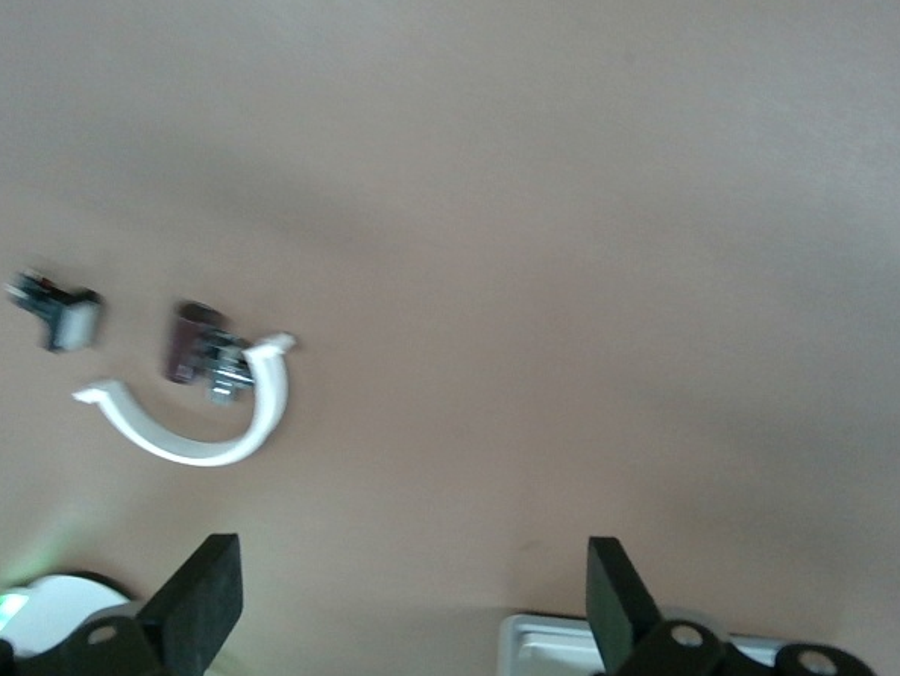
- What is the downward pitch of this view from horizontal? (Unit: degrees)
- 65 degrees
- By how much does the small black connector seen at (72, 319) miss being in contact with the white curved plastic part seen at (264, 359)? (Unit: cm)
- 3 centimetres
